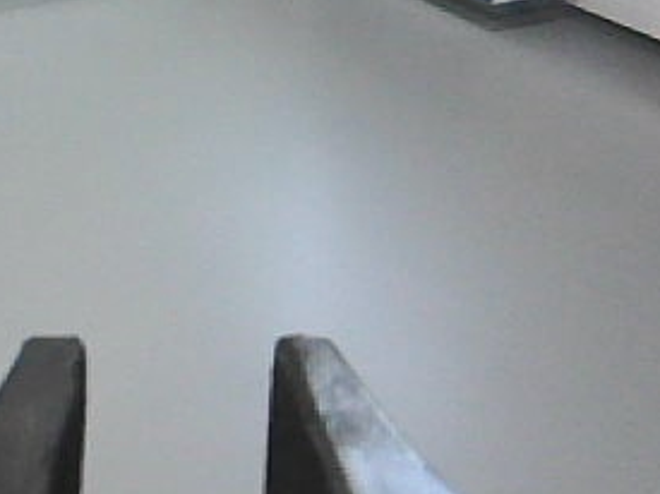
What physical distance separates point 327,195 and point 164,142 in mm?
387

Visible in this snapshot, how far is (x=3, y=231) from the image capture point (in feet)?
6.952

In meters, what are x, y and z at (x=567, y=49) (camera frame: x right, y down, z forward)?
(0.623, -0.528, 3.215)

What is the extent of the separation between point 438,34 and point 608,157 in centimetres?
74.8

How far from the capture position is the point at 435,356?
193.8 centimetres

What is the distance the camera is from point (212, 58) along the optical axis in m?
2.930

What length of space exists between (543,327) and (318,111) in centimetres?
88.9

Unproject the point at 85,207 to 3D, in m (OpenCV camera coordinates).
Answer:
(-0.466, -0.073, 2.227)

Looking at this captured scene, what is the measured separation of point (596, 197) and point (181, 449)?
118.0 cm

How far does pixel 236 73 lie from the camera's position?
2869mm

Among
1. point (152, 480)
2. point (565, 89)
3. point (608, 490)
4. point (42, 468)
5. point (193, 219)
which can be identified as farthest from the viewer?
point (565, 89)

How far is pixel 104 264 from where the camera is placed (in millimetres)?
2063

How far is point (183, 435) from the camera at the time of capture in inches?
65.31

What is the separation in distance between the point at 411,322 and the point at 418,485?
6.330ft

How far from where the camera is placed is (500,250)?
2248mm

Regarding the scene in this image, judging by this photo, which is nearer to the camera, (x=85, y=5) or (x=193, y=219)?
(x=193, y=219)

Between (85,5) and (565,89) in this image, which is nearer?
(565,89)

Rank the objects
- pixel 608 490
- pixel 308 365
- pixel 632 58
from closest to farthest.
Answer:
pixel 308 365
pixel 608 490
pixel 632 58

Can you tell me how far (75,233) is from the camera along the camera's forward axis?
213.8cm

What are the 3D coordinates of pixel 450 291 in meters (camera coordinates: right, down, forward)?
(0.204, 0.075, 2.109)

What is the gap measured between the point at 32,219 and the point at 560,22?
1.794 m

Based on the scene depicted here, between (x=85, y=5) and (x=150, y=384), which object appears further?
(x=85, y=5)

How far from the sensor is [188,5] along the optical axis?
3.259 m
